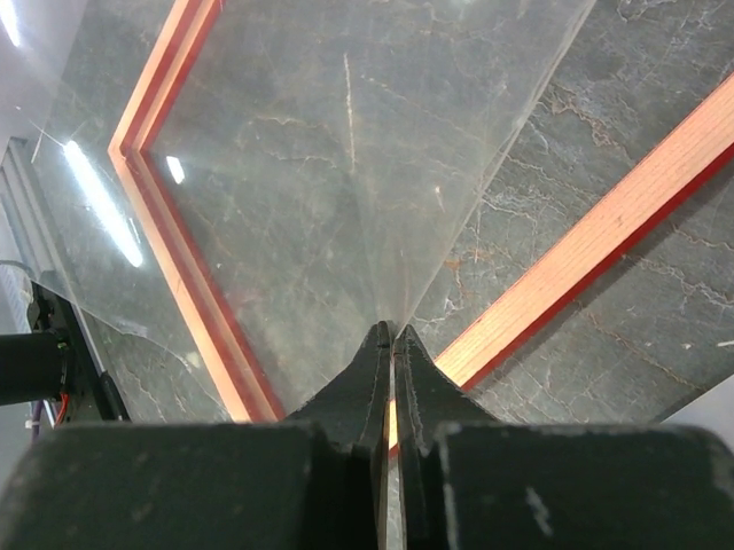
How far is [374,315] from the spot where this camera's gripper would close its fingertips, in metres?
0.11

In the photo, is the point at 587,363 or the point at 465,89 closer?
the point at 587,363

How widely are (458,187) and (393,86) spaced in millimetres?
70

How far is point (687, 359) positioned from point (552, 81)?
4.85 inches

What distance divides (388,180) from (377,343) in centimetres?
15.2

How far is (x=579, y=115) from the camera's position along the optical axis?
19.8cm

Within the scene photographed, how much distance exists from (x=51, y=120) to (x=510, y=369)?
1.862 ft

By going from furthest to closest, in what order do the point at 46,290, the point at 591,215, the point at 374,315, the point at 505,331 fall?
the point at 46,290 → the point at 374,315 → the point at 505,331 → the point at 591,215

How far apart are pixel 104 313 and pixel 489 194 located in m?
0.38

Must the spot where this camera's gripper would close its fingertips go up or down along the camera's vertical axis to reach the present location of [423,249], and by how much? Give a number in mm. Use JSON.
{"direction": "up", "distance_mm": 30}

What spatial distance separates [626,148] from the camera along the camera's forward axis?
186 mm

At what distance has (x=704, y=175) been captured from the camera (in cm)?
15.9

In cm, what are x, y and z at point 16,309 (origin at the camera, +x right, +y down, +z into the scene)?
(-40.4, 4.0, 59.5)

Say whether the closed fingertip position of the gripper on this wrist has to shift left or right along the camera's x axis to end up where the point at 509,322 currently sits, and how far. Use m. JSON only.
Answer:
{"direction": "right", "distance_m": 0.049}

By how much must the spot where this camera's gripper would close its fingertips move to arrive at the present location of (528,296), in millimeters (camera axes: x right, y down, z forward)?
(55, -9, 40)

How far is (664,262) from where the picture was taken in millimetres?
176

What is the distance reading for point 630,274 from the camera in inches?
7.23

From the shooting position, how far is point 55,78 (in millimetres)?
549

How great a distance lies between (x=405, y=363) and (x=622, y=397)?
122 millimetres

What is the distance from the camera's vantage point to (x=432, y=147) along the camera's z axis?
0.793ft

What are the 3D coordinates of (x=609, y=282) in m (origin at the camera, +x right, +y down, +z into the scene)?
(0.096, 0.003, 0.188)

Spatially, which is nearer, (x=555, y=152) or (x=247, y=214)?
(x=555, y=152)

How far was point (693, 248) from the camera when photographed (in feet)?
0.56

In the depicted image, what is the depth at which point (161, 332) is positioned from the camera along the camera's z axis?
1.303 ft

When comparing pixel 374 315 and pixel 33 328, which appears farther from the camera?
pixel 33 328

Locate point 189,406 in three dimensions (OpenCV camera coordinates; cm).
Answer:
(-12.8, 9.6, 36.8)

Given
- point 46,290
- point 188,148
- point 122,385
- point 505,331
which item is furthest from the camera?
point 46,290
